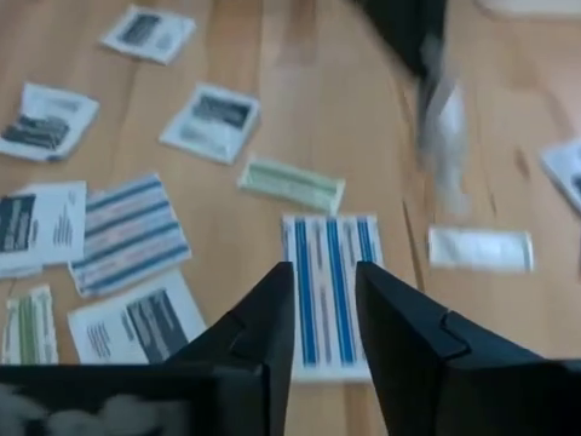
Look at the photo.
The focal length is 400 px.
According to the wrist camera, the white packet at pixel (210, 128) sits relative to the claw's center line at 1.8 cm up.
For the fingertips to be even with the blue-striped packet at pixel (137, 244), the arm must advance 9.7 cm.
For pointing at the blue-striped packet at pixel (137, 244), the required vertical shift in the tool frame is down.
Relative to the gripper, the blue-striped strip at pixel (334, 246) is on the right.
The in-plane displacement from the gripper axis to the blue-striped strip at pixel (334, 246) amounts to 1.0 cm to the right and 3.7 cm down.
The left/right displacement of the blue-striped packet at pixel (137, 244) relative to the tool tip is 9.6 cm to the left.
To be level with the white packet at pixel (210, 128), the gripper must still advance 16.1 cm.
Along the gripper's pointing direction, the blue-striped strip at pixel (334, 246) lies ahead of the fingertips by 10.2 cm.
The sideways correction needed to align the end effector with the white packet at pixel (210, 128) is 6.6 cm to the left.
